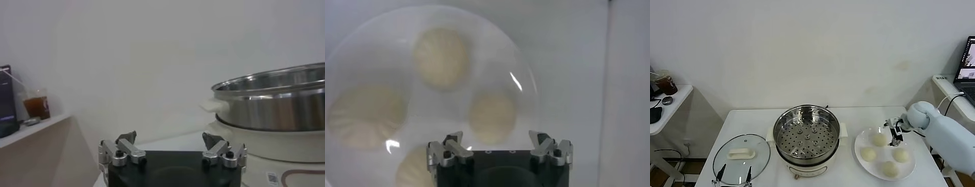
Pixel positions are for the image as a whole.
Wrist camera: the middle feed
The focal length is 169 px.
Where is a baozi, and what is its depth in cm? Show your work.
Location: (492, 116)
Edge pixels: (492, 92), (492, 143)
Apparent size = 143 - 92 = 51 px
Real size ≈ 8.6 cm
Distance from the camera = focal length × real size / apparent size = 169 × 8.6 / 51 = 28.5 cm
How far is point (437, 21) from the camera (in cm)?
23.6
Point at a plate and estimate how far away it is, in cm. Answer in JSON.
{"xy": [523, 76], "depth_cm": 27.9}
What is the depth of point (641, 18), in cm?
32.1
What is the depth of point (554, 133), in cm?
31.9
